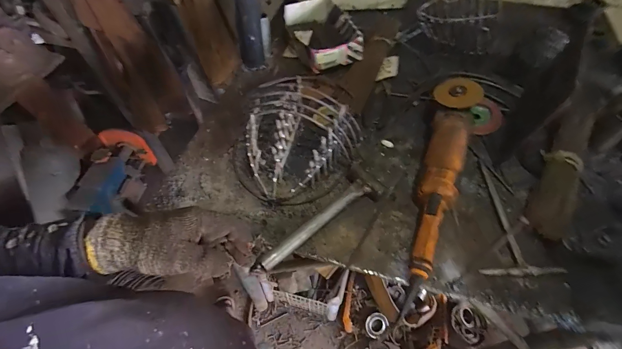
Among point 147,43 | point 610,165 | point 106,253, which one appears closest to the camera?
point 106,253

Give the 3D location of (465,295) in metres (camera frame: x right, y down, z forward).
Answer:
(0.223, 0.176, 0.444)

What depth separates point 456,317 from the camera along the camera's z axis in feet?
3.788

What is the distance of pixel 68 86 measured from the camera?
50.21 inches

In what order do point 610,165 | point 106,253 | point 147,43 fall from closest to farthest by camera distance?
point 106,253, point 610,165, point 147,43

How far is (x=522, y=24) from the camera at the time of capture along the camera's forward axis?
0.811m

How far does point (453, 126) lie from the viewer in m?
0.547

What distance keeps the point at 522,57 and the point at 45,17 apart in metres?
1.319

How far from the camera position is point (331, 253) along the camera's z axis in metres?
0.479

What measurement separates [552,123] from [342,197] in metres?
0.398

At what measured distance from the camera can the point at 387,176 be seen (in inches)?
22.69

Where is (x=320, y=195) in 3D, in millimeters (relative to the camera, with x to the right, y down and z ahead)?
(17, 37, 542)

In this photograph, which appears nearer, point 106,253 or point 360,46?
point 106,253

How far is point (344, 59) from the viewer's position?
0.711 meters

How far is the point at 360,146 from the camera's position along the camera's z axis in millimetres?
597

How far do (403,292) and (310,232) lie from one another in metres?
0.794

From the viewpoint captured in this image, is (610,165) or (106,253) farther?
(610,165)

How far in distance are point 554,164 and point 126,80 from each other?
1213mm

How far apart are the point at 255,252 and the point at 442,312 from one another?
1.013m

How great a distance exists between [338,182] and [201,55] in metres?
1.000

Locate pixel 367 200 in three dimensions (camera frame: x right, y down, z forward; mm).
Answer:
(98, 45, 535)

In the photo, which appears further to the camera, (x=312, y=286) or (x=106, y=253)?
(x=312, y=286)

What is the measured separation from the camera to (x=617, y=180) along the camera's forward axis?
0.555 m
